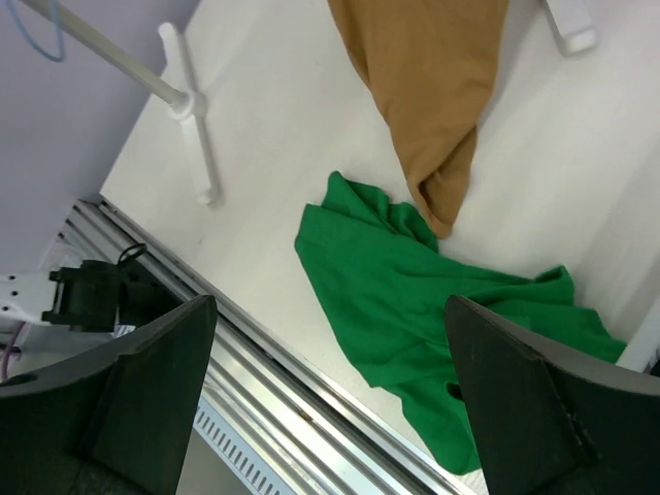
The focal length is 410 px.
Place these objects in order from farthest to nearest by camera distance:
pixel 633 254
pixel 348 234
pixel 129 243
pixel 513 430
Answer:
pixel 129 243 → pixel 348 234 → pixel 633 254 → pixel 513 430

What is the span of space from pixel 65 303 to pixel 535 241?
514 millimetres

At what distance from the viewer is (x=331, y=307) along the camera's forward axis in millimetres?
455

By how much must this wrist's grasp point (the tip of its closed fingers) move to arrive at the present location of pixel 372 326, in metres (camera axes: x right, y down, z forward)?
(0.043, 0.059, 0.278)

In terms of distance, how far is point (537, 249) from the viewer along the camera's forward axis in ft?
1.28

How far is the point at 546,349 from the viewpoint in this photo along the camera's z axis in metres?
0.09

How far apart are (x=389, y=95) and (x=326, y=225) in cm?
16.3

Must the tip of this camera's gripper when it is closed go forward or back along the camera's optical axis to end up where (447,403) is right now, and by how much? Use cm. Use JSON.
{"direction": "forward", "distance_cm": 23.0}

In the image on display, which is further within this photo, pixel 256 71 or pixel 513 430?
pixel 256 71

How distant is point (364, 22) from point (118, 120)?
0.51 m

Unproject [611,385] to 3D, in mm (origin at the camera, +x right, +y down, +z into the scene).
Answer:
(48, 23, 69)

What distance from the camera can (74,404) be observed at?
0.228 ft

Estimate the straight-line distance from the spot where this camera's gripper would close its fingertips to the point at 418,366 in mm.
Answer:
270

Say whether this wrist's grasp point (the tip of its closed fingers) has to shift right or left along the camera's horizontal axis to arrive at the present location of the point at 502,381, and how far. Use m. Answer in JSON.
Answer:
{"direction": "right", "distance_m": 0.044}

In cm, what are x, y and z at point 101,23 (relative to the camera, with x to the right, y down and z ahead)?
(-37.5, -36.9, 64.4)

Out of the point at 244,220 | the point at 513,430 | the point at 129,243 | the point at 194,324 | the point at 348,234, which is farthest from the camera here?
the point at 129,243

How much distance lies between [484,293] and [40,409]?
0.34 metres

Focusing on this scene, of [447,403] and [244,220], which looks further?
[244,220]

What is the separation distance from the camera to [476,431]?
12.0 cm

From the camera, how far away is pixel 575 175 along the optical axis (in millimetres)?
386

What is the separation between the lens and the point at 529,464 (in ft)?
0.29

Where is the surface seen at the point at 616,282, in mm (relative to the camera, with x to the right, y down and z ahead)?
(251, 27, 355)

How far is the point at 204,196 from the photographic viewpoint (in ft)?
1.89

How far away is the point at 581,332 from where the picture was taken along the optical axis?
1.062 ft

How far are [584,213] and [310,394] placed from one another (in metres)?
0.34

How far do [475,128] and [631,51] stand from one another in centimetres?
15.6

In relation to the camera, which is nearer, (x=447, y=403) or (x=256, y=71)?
(x=447, y=403)
